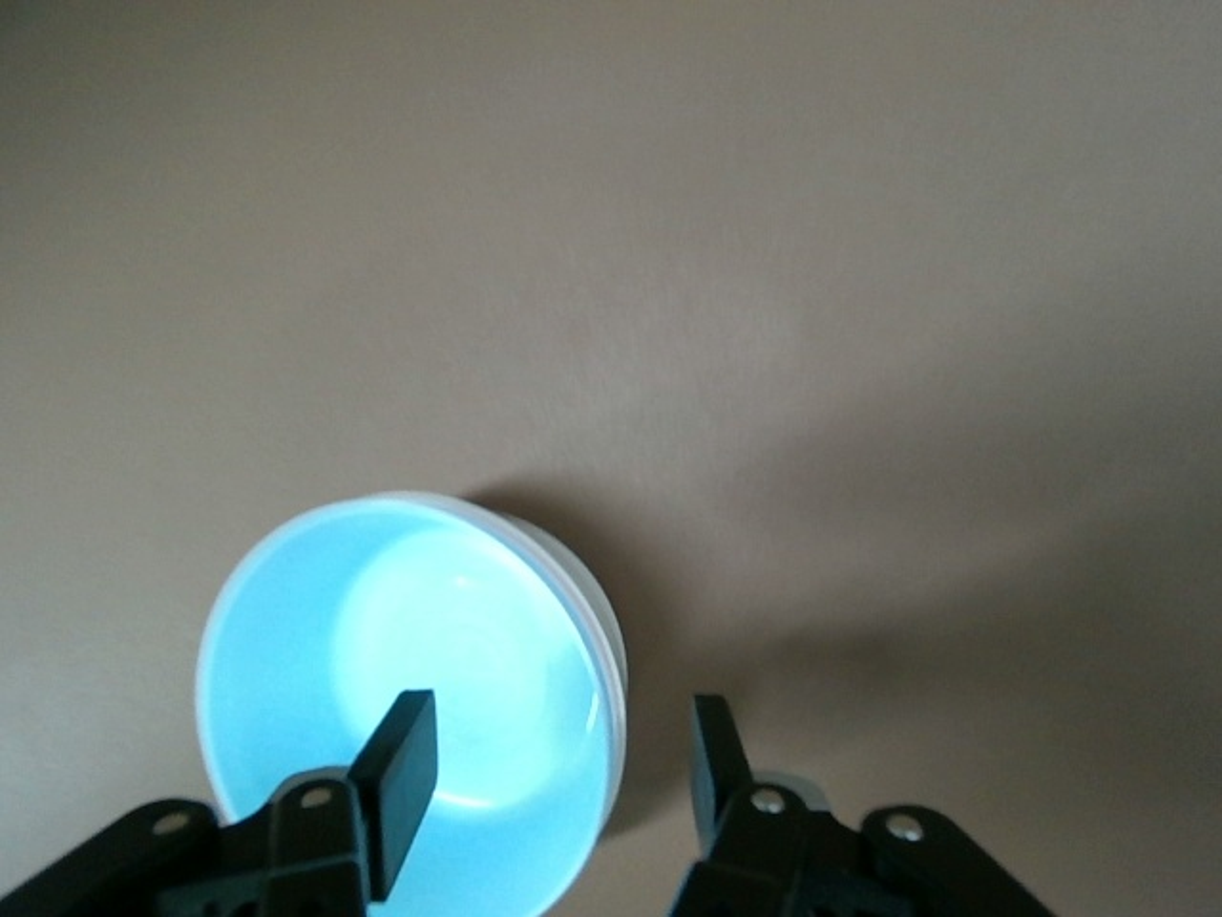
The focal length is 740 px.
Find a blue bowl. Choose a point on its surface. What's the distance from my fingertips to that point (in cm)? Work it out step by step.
Where the fingertips would meet: pixel (567, 730), depth: about 16.4 cm
Blue bowl: pixel (375, 597), depth: about 23.5 cm
Forward = object depth - fingertip depth = 23.5 - 16.4 = 7.1 cm
Right of the fingertips: about -6.6 cm
Down from the fingertips: about -1.7 cm
Distance = sqrt(forward^2 + right^2 + down^2) = sqrt(7.1^2 + (-6.6)^2 + (-1.7)^2) = 9.8 cm
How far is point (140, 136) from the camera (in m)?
0.281
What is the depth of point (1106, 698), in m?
0.199
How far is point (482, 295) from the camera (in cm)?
24.5
